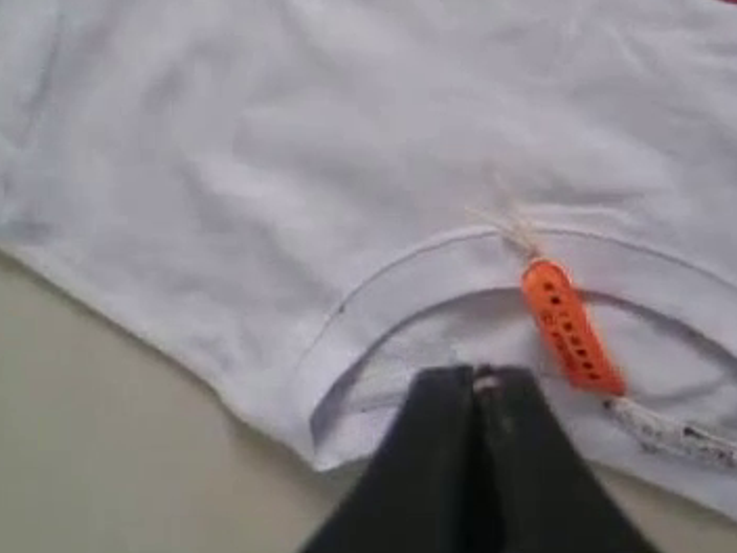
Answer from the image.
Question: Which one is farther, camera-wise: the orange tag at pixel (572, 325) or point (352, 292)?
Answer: point (352, 292)

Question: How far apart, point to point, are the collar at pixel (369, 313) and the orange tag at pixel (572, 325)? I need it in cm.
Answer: approx. 7.7 cm

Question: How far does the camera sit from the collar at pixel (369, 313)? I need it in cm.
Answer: approx. 35.9 cm

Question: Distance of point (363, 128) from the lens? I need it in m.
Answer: approx. 0.342 m

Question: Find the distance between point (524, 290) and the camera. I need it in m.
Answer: approx. 0.311 m

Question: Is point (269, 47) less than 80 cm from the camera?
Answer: yes

